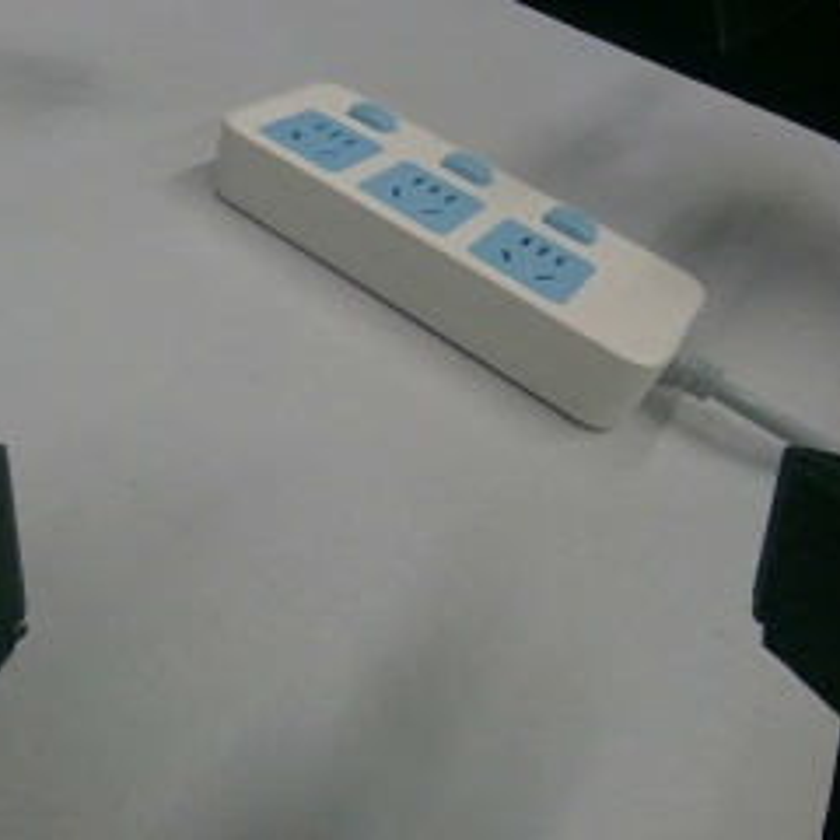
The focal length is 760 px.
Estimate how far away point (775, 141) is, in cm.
45.5
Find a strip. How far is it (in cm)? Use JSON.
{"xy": [453, 236], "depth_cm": 23.9}
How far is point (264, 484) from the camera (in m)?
0.19
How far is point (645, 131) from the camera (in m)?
0.42
